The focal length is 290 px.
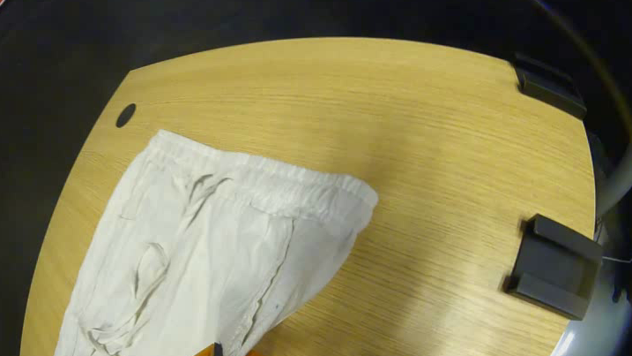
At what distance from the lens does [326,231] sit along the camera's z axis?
0.181m

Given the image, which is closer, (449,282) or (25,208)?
(449,282)

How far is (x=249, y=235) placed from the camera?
0.642 feet

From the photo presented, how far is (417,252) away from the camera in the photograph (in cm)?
17.6

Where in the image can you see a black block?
[554,278]

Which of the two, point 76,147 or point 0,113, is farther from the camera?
point 76,147

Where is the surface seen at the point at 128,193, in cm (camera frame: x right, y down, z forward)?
(-22.6, 1.5, 28.9)

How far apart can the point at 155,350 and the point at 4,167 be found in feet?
1.721

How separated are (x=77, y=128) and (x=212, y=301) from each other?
1.887 ft

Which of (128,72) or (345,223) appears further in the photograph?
(128,72)

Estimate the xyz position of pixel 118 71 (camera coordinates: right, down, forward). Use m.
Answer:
(-0.428, -0.319, 0.513)

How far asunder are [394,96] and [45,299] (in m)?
0.657

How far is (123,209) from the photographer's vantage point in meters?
0.280

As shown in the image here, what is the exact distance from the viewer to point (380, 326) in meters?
0.158

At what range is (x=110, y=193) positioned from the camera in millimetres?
330

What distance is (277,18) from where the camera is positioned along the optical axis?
1.945 ft

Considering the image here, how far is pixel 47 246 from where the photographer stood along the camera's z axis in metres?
0.368

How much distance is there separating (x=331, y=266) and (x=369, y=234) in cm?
4.1

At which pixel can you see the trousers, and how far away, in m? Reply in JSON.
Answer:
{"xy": [193, 265], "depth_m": 0.198}
